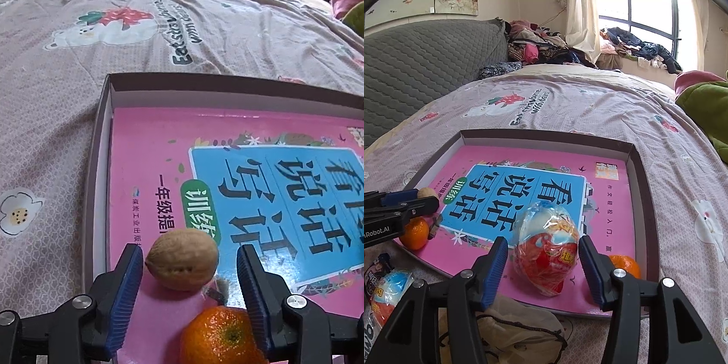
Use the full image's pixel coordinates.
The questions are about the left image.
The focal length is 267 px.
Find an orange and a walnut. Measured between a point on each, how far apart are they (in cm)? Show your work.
Orange: at (222, 348), depth ≈ 8.9 cm
Walnut: at (182, 259), depth ≈ 11.5 cm
Offset in the image plane ≈ 3.5 cm
Depth offset = 11.5 - 8.9 = 2.6 cm
Total distance = √(offset in the image plane² + depth offset²) = √(3.5² + 2.6²) = 4.4 cm
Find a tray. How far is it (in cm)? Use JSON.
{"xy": [230, 86], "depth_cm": 22.8}
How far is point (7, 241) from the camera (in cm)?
12.6
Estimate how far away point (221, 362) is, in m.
0.085
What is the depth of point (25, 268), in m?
0.120
